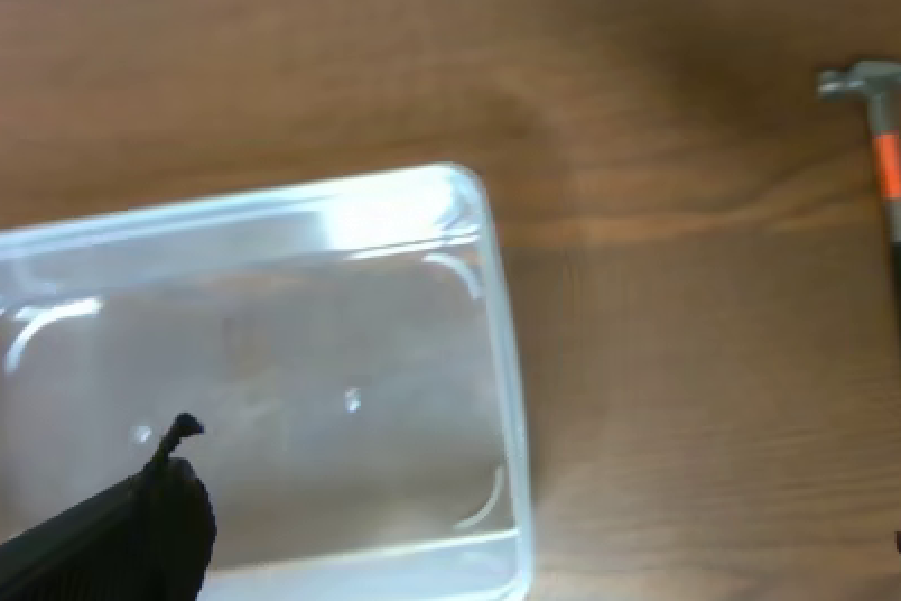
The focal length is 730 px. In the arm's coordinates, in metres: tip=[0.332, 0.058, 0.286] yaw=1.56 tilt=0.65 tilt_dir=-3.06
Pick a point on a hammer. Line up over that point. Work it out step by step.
Hammer: at (875, 77)
Spot straight below the gripper: (590, 440)
Error right in the picture ≈ 0.158 m
Error up in the picture ≈ 0.196 m
Picture right, in the arm's axes = (cos(yaw), sin(yaw)) = (cos(1.56), sin(1.56)) = (0.011, 1.000)
Picture up, in the arm's axes = (-sin(yaw), cos(yaw)) = (-1.000, 0.011)
Move = error right · picture right + error up · picture up = 0.158 · (0.011, 1.000) + 0.196 · (-1.000, 0.011) = (-0.194, 0.160) m
Target = tip + move = (0.332, 0.058) + (-0.194, 0.160) = (0.138, 0.218) m
Distance to move = √((-0.194)² + 0.160²) = 0.251 m
Lined up before moving (within 0.02 m)? 0.251 ≥ 0.02, so no
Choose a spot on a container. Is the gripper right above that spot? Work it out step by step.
Container: at (281, 310)
Spot straight below the gripper: (590, 440)
Error right in the picture ≈ -0.173 m
Error up in the picture ≈ 0.068 m
Picture right, in the arm's axes = (cos(yaw), sin(yaw)) = (cos(1.56), sin(1.56)) = (0.011, 1.000)
Picture up, in the arm's axes = (-sin(yaw), cos(yaw)) = (-1.000, 0.011)
Move = error right · picture right + error up · picture up = -0.173 · (0.011, 1.000) + 0.068 · (-1.000, 0.011) = (-0.070, -0.172) m
Target = tip + move = (0.332, 0.058) + (-0.070, -0.172) = (0.262, -0.114) m
Distance to move = √((-0.070)² + (-0.172)²) = 0.186 m
Lined up (within 0.02 m)? 0.186 ≥ 0.02, so no
